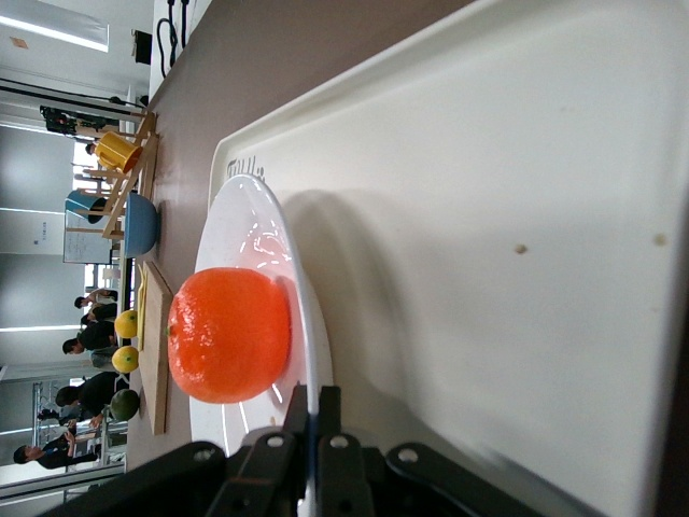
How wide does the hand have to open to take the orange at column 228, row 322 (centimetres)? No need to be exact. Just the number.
6

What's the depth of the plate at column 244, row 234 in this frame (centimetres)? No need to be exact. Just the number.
25

